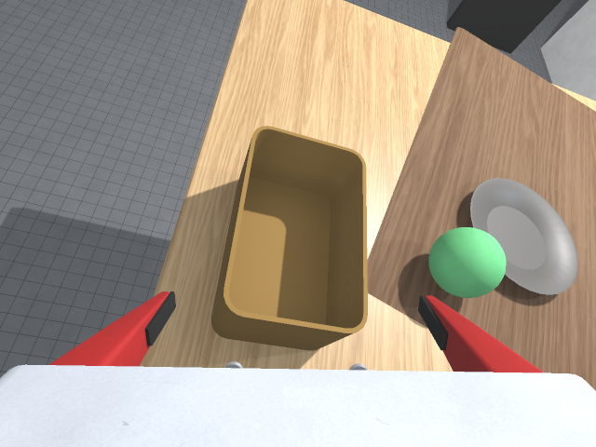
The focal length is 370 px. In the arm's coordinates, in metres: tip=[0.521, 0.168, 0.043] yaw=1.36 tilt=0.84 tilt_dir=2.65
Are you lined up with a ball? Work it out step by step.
Ball: at (467, 262)
Where the gripper would land if lowered straight down: (241, 349)
Error right in the picture ≈ 0.180 m
Error up in the picture ≈ 0.076 m
Picture right, in the arm's axes = (cos(yaw), sin(yaw)) = (cos(1.36), sin(1.36)) = (0.209, 0.978)
Picture up, in the arm's axes = (-sin(yaw), cos(yaw)) = (-0.978, 0.209)
Move = error right · picture right + error up · picture up = 0.180 · (0.209, 0.978) + 0.076 · (-0.978, 0.209) = (-0.037, 0.192) m
Target = tip + move = (0.521, 0.168) + (-0.037, 0.192) = (0.484, 0.360) m
Distance to move = √((-0.037)² + 0.192²) = 0.196 m
Lined up (within 0.02 m)? 0.196 ≥ 0.02, so no
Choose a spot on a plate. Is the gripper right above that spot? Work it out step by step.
Plate: at (526, 235)
Where the gripper would land if lowered straight down: (241, 349)
Error right in the picture ≈ 0.326 m
Error up in the picture ≈ 0.150 m
Picture right, in the arm's axes = (cos(yaw), sin(yaw)) = (cos(1.36), sin(1.36)) = (0.209, 0.978)
Picture up, in the arm's axes = (-sin(yaw), cos(yaw)) = (-0.978, 0.209)
Move = error right · picture right + error up · picture up = 0.326 · (0.209, 0.978) + 0.150 · (-0.978, 0.209) = (-0.079, 0.350) m
Target = tip + move = (0.521, 0.168) + (-0.079, 0.350) = (0.442, 0.518) m
Distance to move = √((-0.079)² + 0.350²) = 0.359 m
Lined up (within 0.02 m)? 0.359 ≥ 0.02, so no
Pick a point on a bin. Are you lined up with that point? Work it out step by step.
Bin: at (295, 245)
Where the gripper would land if lowered straight down: (241, 349)
Error right in the picture ≈ 0.041 m
Error up in the picture ≈ 0.094 m
Picture right, in the arm's axes = (cos(yaw), sin(yaw)) = (cos(1.36), sin(1.36)) = (0.209, 0.978)
Picture up, in the arm's axes = (-sin(yaw), cos(yaw)) = (-0.978, 0.209)
Move = error right · picture right + error up · picture up = 0.041 · (0.209, 0.978) + 0.094 · (-0.978, 0.209) = (-0.083, 0.060) m
Target = tip + move = (0.521, 0.168) + (-0.083, 0.060) = (0.438, 0.228) m
Distance to move = √((-0.083)² + 0.060²) = 0.102 m
Lined up (within 0.02 m)? 0.102 ≥ 0.02, so no
